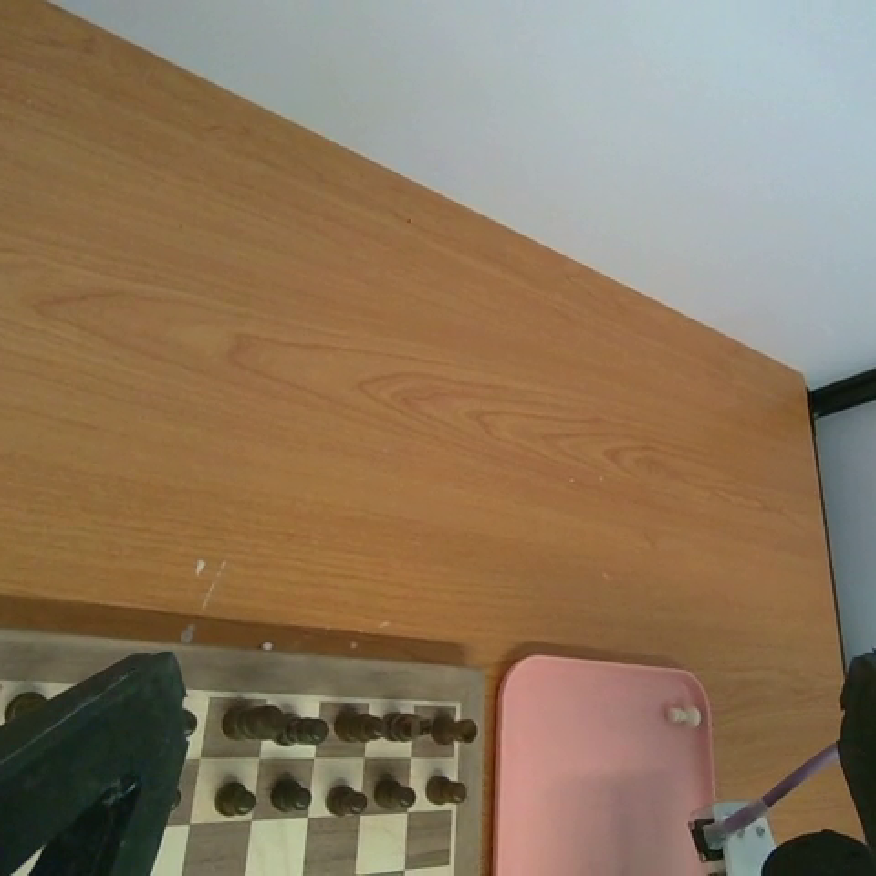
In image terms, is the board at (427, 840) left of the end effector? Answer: yes
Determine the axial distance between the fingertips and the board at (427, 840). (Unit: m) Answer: around 0.208 m
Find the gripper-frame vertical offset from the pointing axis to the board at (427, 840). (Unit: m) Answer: 0.317 m down
